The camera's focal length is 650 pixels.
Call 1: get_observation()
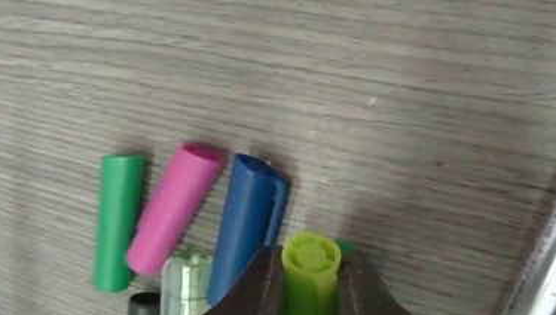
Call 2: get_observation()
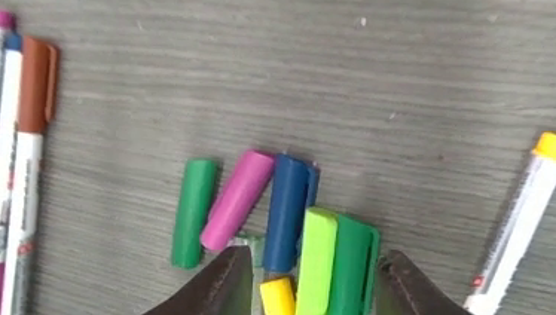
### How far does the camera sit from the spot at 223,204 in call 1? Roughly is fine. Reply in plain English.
Approximately 7 in.

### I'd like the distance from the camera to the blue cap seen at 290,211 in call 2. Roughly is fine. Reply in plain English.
Its depth is about 9 in.

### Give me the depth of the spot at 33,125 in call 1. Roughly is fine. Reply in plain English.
Roughly 8 in.

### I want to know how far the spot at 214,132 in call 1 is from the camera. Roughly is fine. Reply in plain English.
It's 7 in away.

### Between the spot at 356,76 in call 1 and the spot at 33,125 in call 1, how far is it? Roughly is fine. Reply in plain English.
approx 4 in

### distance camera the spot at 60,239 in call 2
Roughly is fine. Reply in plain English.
Close to 11 in.

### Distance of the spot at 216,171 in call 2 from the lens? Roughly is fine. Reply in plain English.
About 10 in.

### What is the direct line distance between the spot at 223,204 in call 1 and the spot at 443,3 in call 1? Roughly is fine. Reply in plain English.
Somewhere around 3 in.

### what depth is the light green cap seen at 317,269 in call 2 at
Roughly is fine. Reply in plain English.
9 in, roughly.

